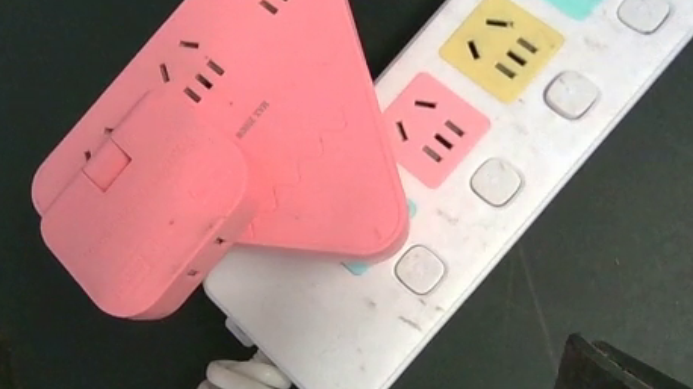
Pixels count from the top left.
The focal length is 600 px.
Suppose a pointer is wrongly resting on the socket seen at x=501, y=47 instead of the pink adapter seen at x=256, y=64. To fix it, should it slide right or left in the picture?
left
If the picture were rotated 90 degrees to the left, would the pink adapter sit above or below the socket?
below
